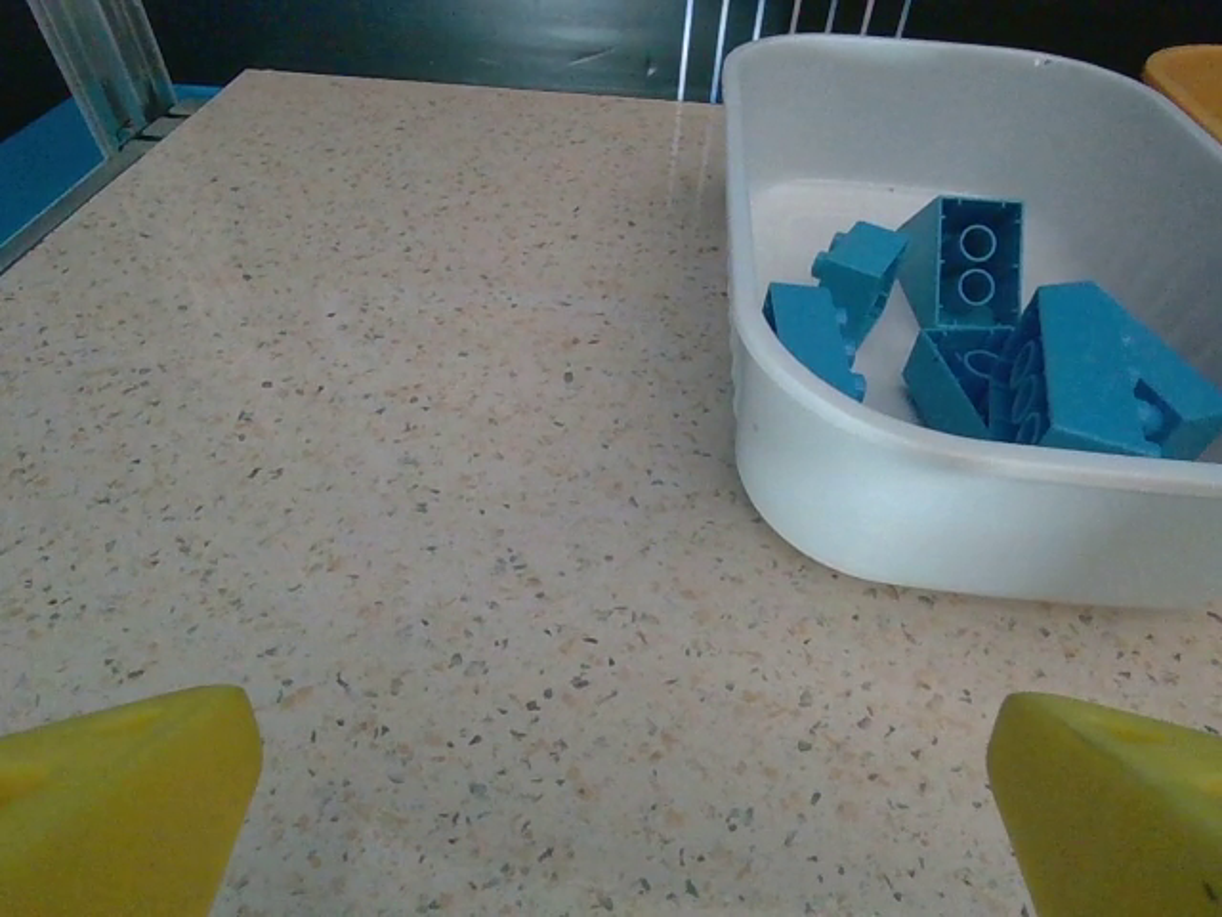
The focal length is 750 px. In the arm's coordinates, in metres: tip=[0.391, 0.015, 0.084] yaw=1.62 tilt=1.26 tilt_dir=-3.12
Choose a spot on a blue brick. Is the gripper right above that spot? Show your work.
Blue brick: pixel (860, 266)
Where the gripper would land: (598, 897)
Offset right in the picture ~ 0.080 m
Offset up in the picture ~ 0.175 m
Picture right, in the arm's axes = (cos(yaw), sin(yaw)) = (cos(1.62), sin(1.62)) = (-0.049, 0.999)
Picture up, in the arm's axes = (-sin(yaw), cos(yaw)) = (-0.999, -0.049)
Move = offset right * picture right + offset up * picture up = 0.080 * (-0.049, 0.999) + 0.175 * (-0.999, -0.049) = (-0.179, 0.071) m
New position = tip + move = (0.391, 0.015) + (-0.179, 0.071) = (0.212, 0.086) m
Length of the move = sqrt((-0.179)**2 + 0.071**2) = 0.193 m
Lined up (within 0.02 m)? 0.193 >= 0.02, so no
